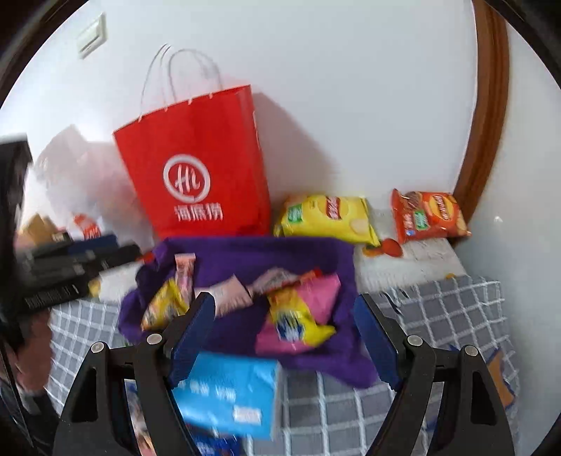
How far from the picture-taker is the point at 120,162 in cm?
34.2

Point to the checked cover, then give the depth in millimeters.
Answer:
(438,316), 251 millimeters

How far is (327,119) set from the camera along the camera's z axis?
0.333 m

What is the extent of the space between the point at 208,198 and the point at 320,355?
0.910ft

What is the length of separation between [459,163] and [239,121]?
1.569ft

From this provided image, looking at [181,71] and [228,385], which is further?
[181,71]

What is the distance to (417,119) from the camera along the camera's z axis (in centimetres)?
31.0

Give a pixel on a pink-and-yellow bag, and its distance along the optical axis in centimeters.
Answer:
[302, 316], 22.6 centimeters

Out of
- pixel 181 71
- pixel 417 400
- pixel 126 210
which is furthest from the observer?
pixel 126 210

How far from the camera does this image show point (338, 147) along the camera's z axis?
0.369 metres

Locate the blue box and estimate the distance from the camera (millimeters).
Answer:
(228,393), 165 millimeters

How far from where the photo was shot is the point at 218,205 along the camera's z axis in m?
0.335

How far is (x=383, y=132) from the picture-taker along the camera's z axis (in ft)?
1.114

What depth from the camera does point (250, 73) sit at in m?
0.272

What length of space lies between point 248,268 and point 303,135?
0.827 feet

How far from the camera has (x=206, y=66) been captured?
0.255 meters

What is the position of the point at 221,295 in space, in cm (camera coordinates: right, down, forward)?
(-9.3, 8.2, 29.7)

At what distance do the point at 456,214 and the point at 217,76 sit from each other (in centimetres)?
53.7

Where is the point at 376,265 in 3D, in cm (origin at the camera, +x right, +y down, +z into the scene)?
(15.5, 4.6, 34.4)

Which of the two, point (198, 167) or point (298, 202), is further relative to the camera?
point (298, 202)
